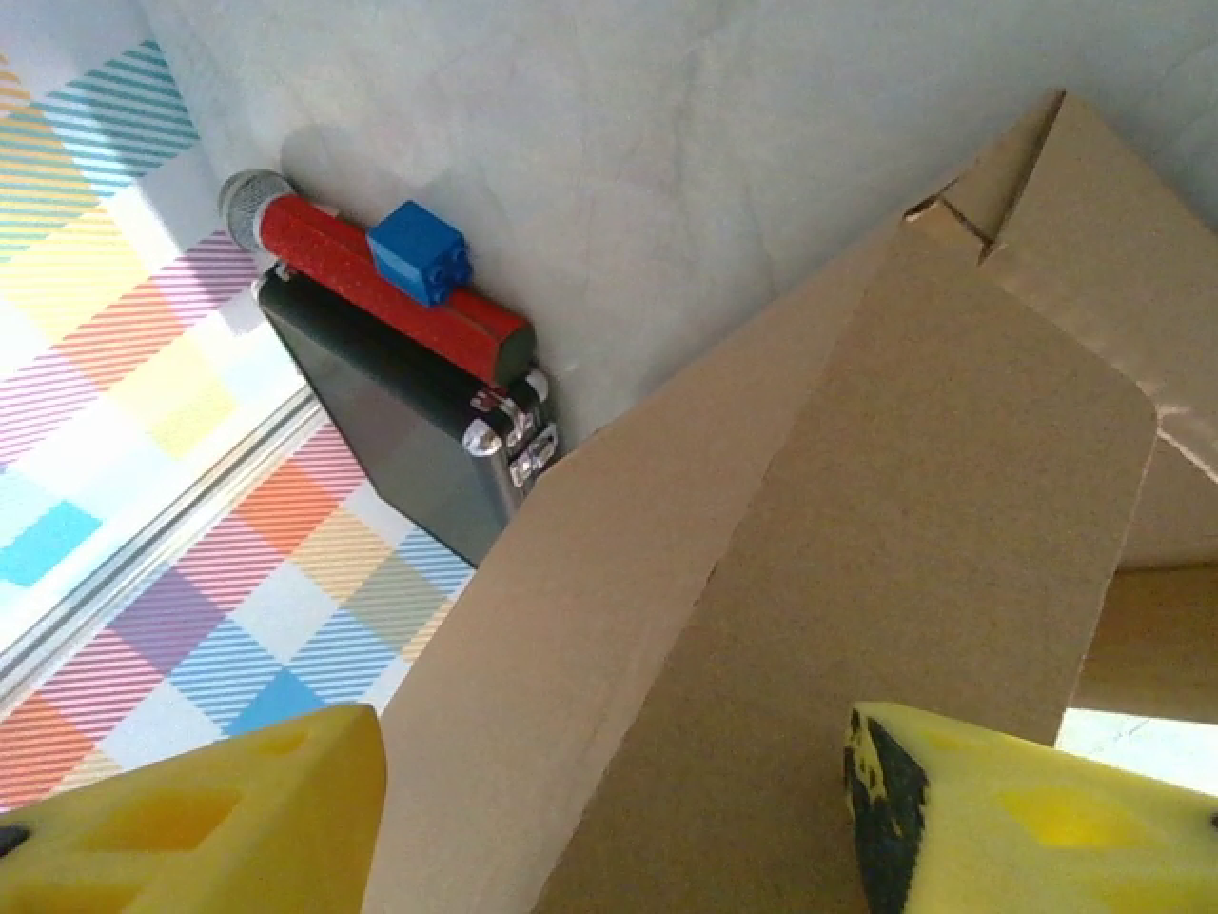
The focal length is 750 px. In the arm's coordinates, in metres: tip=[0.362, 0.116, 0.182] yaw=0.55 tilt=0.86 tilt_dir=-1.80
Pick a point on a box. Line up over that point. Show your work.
Box: at (872, 503)
Going straight down, the gripper lands at: (738, 575)
Error right in the image ≈ 0.009 m
Error up in the image ≈ -0.008 m, after correcting for the viewing angle (in raw pixels, the point is above the landing spot)
Image right, in the arm's axes = (cos(yaw), sin(yaw)) = (cos(0.55), sin(0.55)) = (0.853, 0.523)
Image up, in the arm's axes = (-sin(yaw), cos(yaw)) = (-0.523, 0.853)
Move = error right × image right + error up × image up = 0.009 × (0.853, 0.523) + (-0.008) × (-0.523, 0.853) = (0.012, -0.002) m
Target = tip + move = (0.362, 0.116) + (0.012, -0.002) = (0.374, 0.114) m
Length of the move = √(0.012² + (-0.002)²) = 0.012 m
Lined up before moving (within 0.02 m)? 0.012 < 0.02, so yes
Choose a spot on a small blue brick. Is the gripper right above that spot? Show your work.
Small blue brick: at (421, 252)
Going straight down, the gripper lands at: (738, 575)
Error right in the image ≈ -0.242 m
Error up in the image ≈ -0.171 m, after correcting for the viewing angle (in raw pixels, the point is above the landing spot)
Image right, in the arm's axes = (cos(yaw), sin(yaw)) = (cos(0.55), sin(0.55)) = (0.853, 0.523)
Image up, in the arm's axes = (-sin(yaw), cos(yaw)) = (-0.523, 0.853)
Move = error right × image right + error up × image up = -0.242 × (0.853, 0.523) + (-0.171) × (-0.523, 0.853) = (-0.117, -0.272) m
Target = tip + move = (0.362, 0.116) + (-0.117, -0.272) = (0.245, -0.156) m
Length of the move = √((-0.117)² + (-0.272)²) = 0.296 m
Lined up (within 0.02 m)? 0.296 ≥ 0.02, so no
